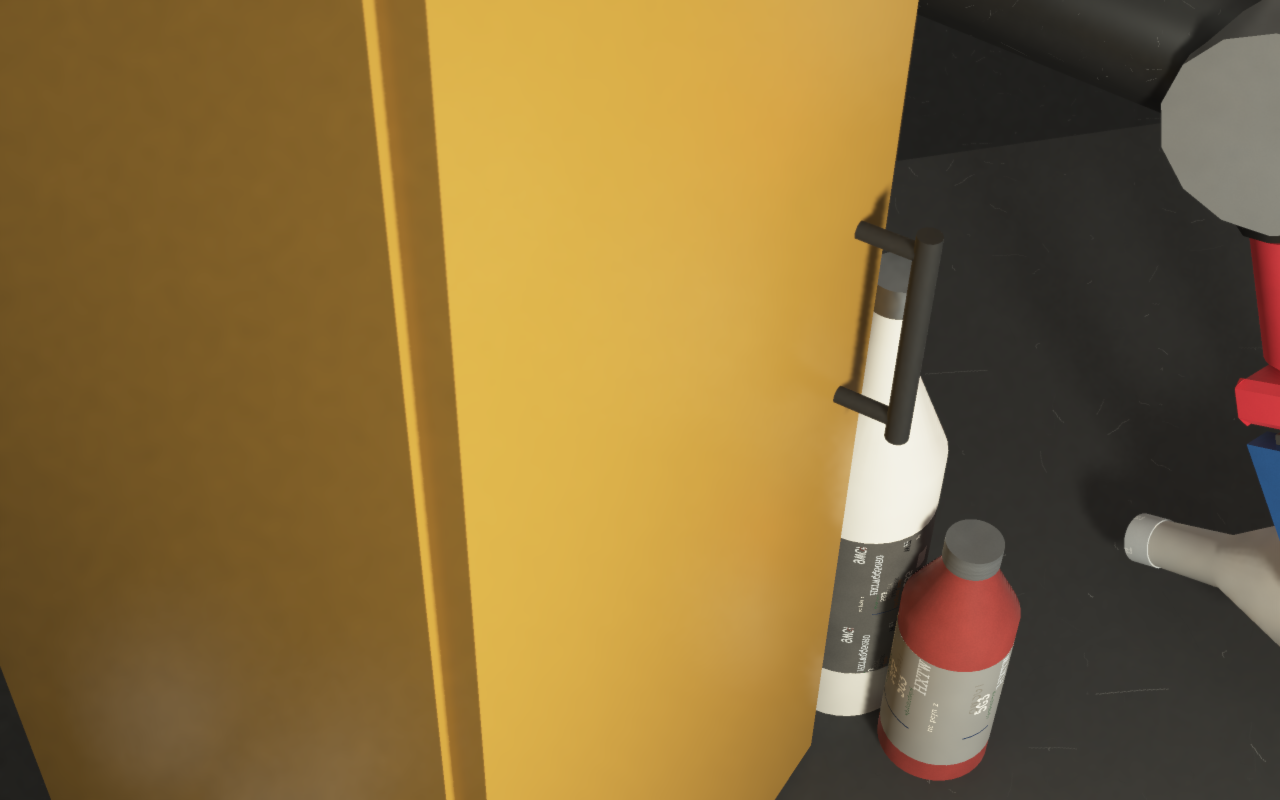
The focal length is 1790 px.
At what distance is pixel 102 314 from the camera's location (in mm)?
538

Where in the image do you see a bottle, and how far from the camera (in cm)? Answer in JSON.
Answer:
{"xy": [949, 656], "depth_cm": 92.0}

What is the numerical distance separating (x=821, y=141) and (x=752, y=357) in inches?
3.31

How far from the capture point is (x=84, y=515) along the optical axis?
24.84 inches

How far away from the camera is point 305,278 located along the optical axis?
0.469 m

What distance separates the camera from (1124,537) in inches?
44.43

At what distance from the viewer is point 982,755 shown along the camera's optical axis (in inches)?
39.51

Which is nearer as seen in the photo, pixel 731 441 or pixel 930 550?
pixel 731 441

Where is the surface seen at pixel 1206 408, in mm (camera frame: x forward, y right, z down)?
(1213, 384, 6)

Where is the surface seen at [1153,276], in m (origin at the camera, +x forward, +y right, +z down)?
(1.312, 0.376, -0.091)

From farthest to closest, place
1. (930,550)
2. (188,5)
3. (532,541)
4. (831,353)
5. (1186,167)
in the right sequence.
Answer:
(930,550) → (1186,167) → (831,353) → (532,541) → (188,5)

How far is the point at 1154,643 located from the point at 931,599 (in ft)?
0.728

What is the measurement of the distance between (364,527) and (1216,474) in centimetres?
78.6

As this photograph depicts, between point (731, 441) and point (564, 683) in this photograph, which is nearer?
point (564, 683)

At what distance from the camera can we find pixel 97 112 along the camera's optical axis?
474mm

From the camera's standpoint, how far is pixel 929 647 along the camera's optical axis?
923 millimetres

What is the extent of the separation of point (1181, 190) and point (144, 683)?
963 millimetres

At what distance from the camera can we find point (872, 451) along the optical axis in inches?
35.00
